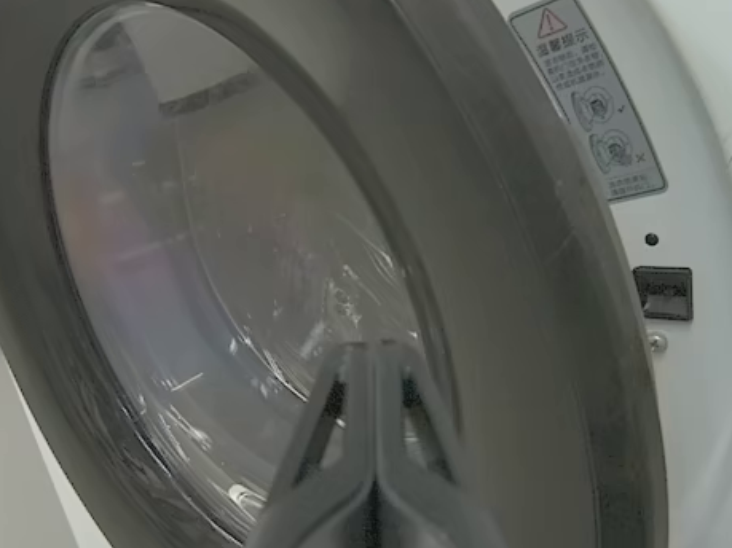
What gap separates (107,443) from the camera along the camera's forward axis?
0.50 meters

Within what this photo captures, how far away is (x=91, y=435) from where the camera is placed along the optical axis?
1.654 feet

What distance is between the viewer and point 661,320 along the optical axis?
0.32 metres

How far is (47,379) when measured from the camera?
50.1 cm

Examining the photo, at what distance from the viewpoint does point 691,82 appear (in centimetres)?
27.4
